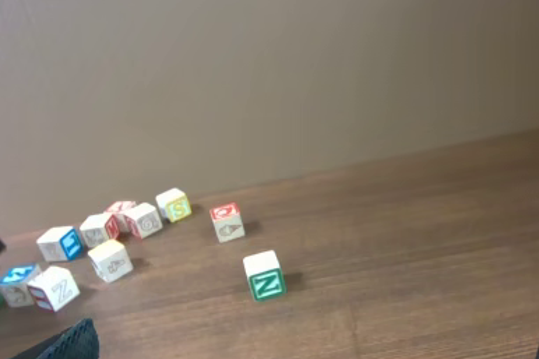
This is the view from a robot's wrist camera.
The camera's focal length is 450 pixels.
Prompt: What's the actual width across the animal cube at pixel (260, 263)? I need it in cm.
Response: about 3.0 centimetres

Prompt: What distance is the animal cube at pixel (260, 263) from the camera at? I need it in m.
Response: about 0.408 metres

